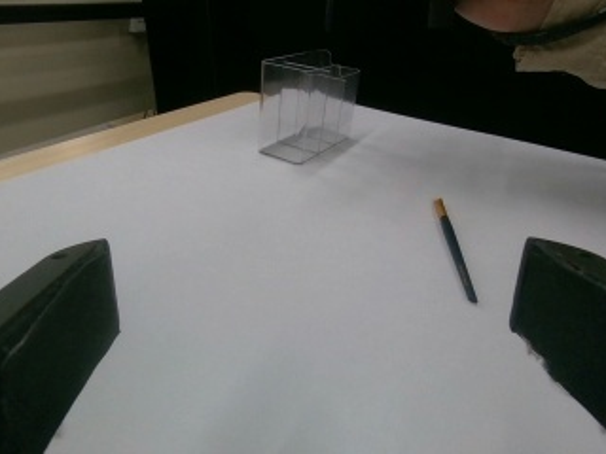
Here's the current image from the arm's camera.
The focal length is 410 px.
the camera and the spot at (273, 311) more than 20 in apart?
no

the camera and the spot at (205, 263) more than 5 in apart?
yes

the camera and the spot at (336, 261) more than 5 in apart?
yes

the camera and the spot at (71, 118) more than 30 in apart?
yes

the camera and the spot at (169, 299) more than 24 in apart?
no

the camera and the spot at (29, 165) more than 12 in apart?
yes

